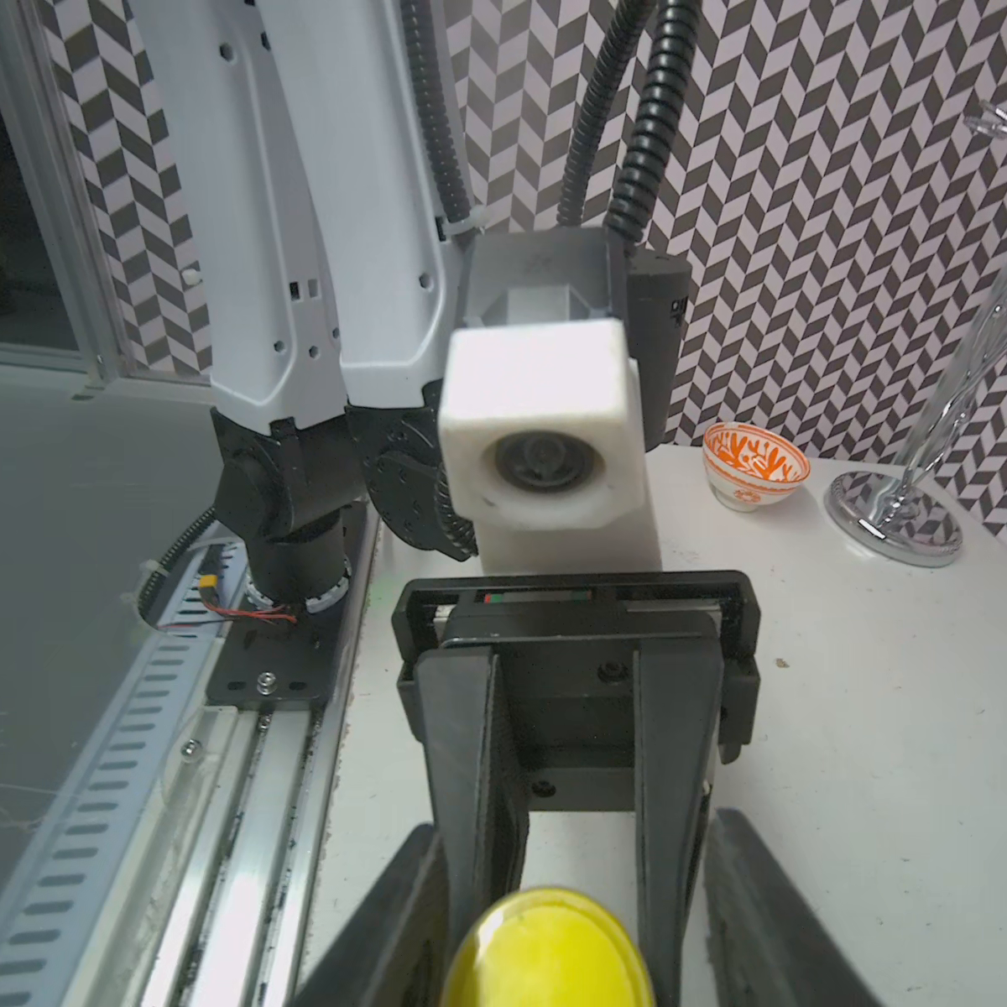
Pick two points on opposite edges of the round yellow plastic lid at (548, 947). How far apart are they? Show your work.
Physical span ≈ 2.6 cm
Endpoints: (461, 947), (634, 947)
Span in the image = 634 - 461 = 173 px
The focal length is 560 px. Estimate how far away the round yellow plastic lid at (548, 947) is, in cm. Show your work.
Depth = focal length · physical span / span in the image = 560 · 2.6 / 173 = 8.4 cm
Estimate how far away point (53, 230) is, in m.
0.52
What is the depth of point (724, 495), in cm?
61.6
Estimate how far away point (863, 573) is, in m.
0.59
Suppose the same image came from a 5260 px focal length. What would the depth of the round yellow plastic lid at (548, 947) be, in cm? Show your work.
Depth = focal length · physical span / span in the image = 5260 · 2.6 / 173 = 79.1 cm
